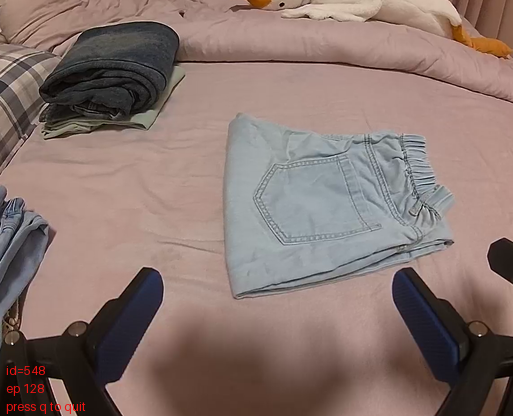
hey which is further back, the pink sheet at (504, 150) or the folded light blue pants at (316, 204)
The pink sheet.
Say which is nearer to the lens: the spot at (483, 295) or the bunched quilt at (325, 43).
The spot at (483, 295).
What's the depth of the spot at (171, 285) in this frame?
Around 23.6 cm.
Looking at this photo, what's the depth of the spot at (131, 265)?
Around 24.8 cm.
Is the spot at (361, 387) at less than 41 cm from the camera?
Yes.
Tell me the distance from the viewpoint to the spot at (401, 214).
Around 25.1 cm.
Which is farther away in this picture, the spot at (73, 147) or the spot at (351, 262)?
The spot at (73, 147).
